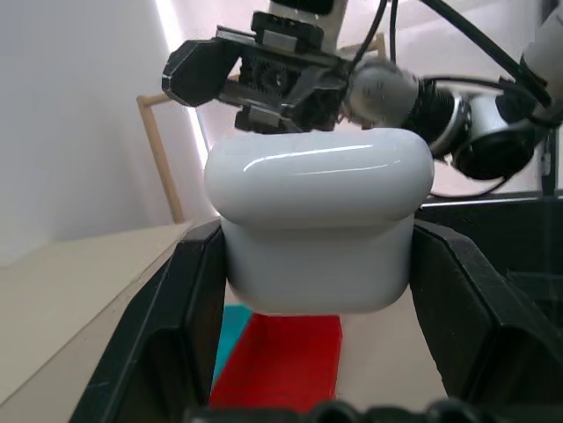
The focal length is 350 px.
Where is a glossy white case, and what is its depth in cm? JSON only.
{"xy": [315, 207], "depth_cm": 7.6}
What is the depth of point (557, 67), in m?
0.251
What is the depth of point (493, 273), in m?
0.066
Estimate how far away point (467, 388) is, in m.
0.066
